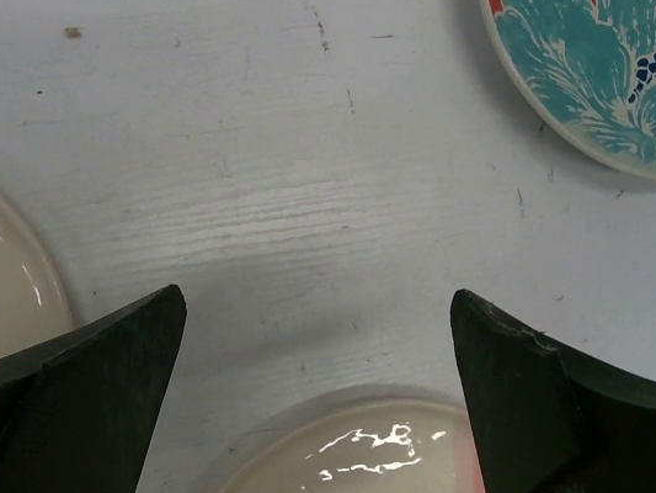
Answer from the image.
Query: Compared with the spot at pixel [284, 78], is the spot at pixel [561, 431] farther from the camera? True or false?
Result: False.
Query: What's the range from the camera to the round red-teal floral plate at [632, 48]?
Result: Relative to the camera, the round red-teal floral plate at [632, 48] sits at a depth of 260 millimeters.
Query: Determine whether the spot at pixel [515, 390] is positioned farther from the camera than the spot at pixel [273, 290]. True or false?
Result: False.
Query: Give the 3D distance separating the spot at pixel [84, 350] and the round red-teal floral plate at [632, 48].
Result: Taking depth into account, the spot at pixel [84, 350] and the round red-teal floral plate at [632, 48] are 301 millimeters apart.
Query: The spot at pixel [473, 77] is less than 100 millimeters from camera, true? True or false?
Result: False.
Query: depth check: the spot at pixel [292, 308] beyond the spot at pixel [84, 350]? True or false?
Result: True.
